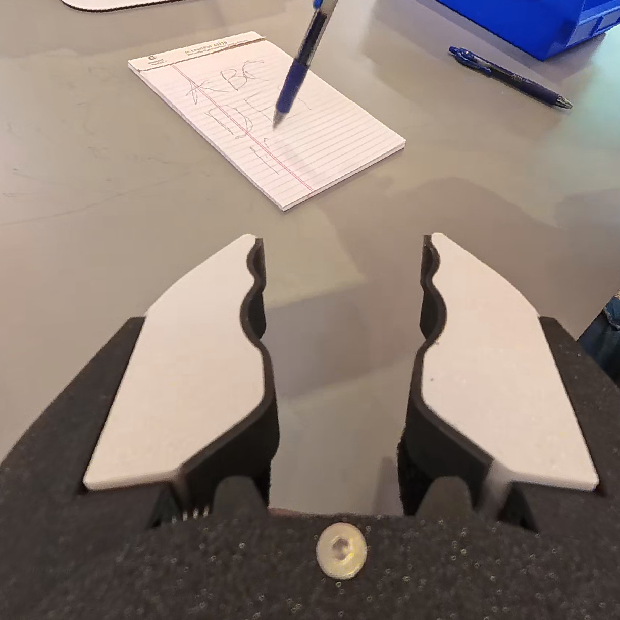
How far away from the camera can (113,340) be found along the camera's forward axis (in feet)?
0.296

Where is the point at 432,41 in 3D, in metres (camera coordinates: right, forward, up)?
(0.139, 0.418, 0.306)

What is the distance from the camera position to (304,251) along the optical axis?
254 millimetres

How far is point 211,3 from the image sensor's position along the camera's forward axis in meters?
0.409

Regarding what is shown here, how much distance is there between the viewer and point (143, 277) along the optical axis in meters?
0.236

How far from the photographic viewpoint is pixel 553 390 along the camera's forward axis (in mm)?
72

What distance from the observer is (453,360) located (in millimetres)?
79

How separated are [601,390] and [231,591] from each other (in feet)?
0.220

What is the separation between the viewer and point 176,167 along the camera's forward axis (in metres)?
0.282

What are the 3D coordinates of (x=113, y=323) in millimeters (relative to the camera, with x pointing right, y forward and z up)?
(-99, 222, -4)

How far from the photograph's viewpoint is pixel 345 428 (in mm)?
203

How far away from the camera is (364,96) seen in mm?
349

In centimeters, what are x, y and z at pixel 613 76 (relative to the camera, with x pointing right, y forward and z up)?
(35.7, 41.8, 27.5)
